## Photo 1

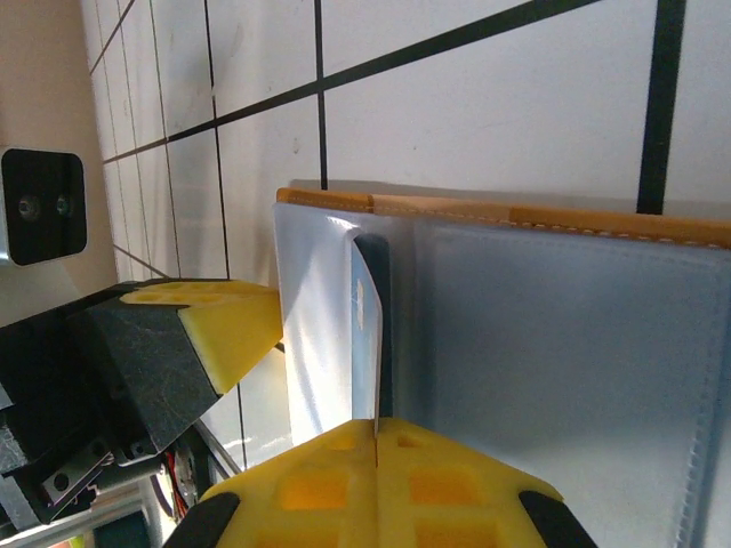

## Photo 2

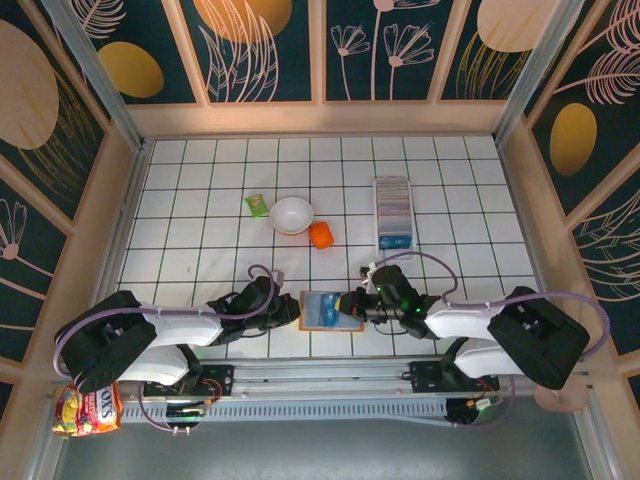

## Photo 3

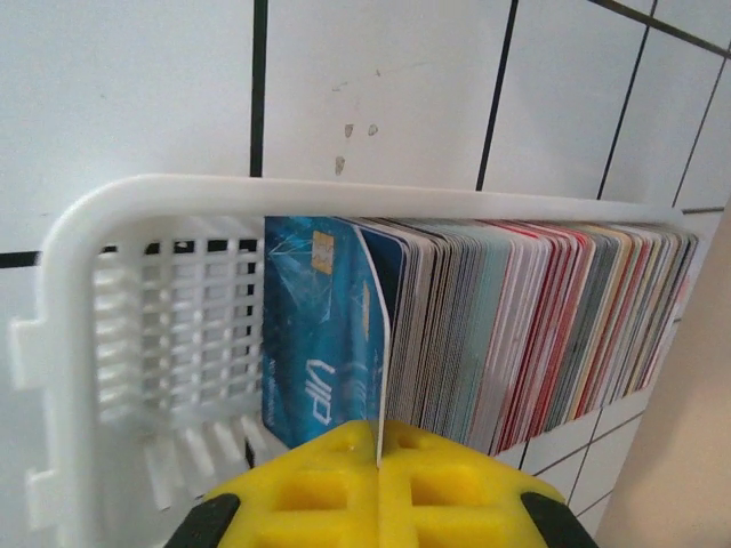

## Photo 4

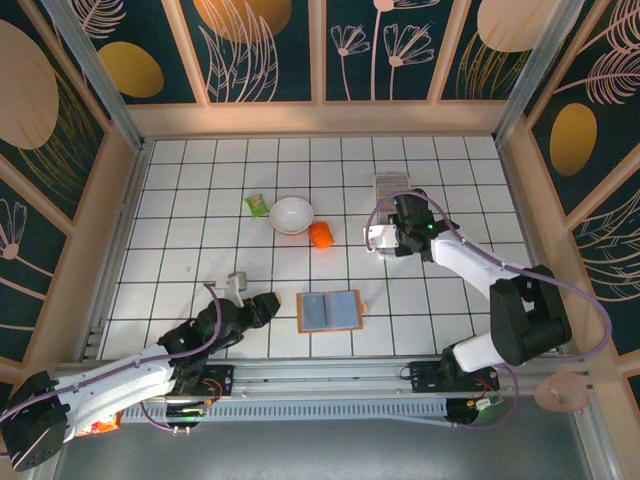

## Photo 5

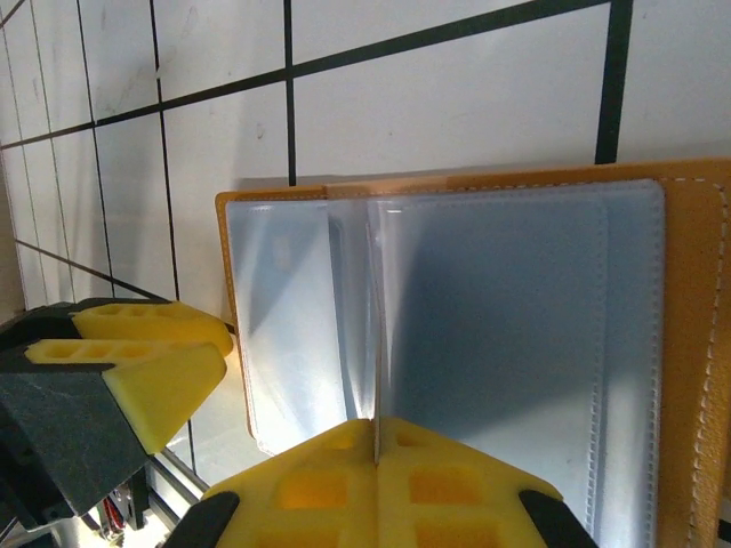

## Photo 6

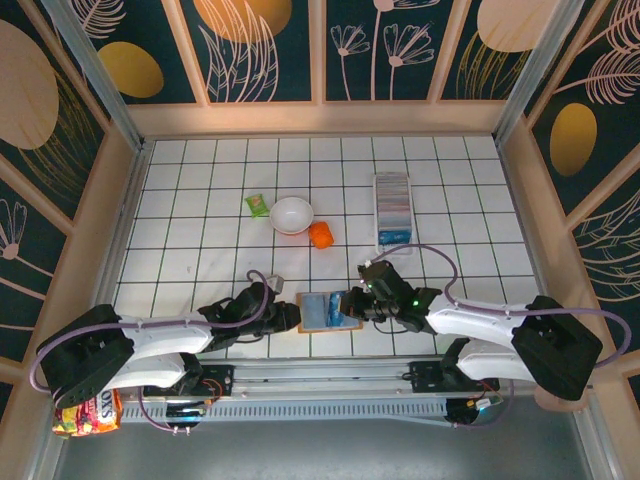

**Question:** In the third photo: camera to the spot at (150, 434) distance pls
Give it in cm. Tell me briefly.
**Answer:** Maybe 14.6 centimetres.

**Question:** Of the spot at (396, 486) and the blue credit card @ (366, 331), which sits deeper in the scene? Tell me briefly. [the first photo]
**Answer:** The blue credit card @ (366, 331), I'd say.

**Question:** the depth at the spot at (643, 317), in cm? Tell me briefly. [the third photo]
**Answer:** Approximately 20.0 centimetres.

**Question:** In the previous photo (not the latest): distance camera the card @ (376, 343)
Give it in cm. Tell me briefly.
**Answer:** The card @ (376, 343) sits about 12.6 centimetres away.

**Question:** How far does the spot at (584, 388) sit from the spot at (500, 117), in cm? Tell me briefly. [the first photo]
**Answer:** Around 5.5 centimetres, point to point.

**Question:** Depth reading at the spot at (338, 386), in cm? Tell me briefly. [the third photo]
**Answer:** Around 11.5 centimetres.

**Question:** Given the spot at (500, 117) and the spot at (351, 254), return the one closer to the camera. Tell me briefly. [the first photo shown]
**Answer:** The spot at (500, 117) sits closer.

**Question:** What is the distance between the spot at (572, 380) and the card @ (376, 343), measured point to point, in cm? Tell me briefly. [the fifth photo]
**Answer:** Straight line: 5.2 centimetres.

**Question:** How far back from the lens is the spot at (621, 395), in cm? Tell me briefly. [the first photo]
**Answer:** That's 7.5 centimetres.

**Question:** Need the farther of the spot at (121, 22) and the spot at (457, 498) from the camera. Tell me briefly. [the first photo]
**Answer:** The spot at (121, 22) is further away.

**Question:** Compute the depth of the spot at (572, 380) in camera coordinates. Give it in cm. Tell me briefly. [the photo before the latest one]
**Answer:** Approximately 9.1 centimetres.

